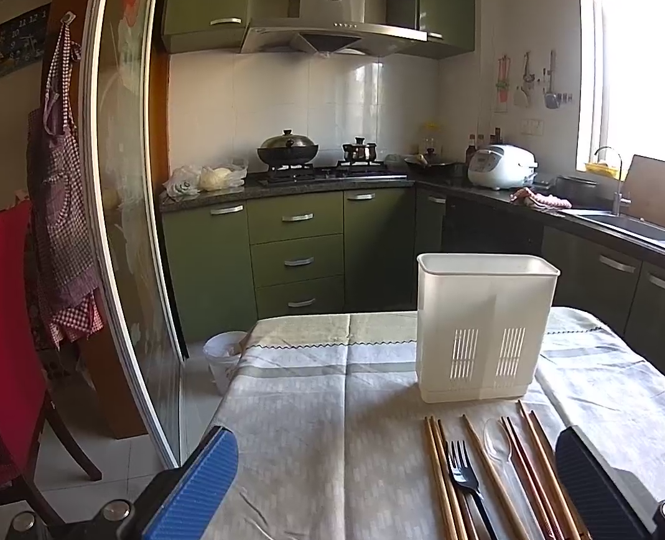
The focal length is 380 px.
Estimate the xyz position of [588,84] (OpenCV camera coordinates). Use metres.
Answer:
(1.185, -0.979, 1.417)

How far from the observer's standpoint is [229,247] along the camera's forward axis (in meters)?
1.780

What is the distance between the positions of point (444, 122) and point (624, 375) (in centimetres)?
230.4

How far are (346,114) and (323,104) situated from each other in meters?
0.161

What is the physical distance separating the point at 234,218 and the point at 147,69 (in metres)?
0.824

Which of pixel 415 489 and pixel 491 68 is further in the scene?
pixel 491 68

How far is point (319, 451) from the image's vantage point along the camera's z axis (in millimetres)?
346

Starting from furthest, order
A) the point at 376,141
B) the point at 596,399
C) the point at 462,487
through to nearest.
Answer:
the point at 376,141, the point at 596,399, the point at 462,487

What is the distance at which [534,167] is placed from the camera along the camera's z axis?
5.379 feet

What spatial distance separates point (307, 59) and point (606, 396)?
233.4 cm

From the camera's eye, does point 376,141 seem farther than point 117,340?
Yes

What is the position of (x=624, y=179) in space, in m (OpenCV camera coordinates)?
(1.211, -0.442, 1.256)

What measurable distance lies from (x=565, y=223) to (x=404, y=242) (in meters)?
1.055

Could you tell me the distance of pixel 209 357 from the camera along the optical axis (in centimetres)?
153.7

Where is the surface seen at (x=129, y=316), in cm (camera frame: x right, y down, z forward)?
(-57.7, 10.9, 96.8)

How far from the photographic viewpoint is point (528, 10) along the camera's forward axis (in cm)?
158.9

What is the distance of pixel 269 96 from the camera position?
6.959 ft

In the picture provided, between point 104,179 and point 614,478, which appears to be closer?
point 614,478

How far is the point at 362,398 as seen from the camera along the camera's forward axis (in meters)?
0.422

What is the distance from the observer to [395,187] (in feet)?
6.365

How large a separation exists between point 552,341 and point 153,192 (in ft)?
5.441

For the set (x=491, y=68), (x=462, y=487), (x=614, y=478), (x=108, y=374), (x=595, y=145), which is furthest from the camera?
(x=491, y=68)

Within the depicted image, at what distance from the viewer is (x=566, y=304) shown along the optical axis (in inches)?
43.29
